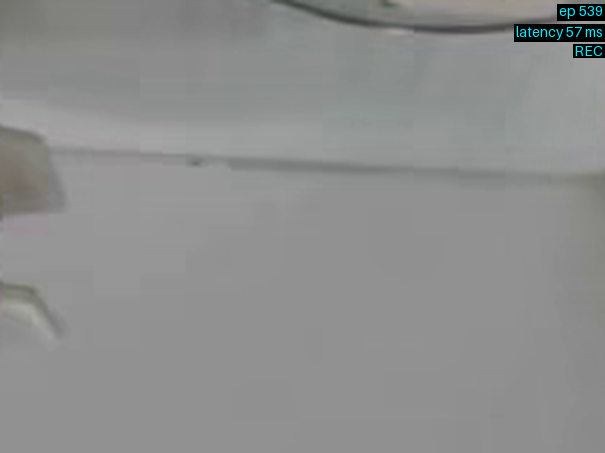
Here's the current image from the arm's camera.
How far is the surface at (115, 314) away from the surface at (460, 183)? 28.1 centimetres.
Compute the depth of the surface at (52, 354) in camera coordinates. 67.8 centimetres.
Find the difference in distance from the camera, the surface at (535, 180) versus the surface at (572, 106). 12.5 centimetres.
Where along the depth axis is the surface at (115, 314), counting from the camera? 68.9 centimetres.
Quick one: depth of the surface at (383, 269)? 71.1 centimetres.
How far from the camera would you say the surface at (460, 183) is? 73.4 centimetres.
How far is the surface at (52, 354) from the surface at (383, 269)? 24.9 centimetres.
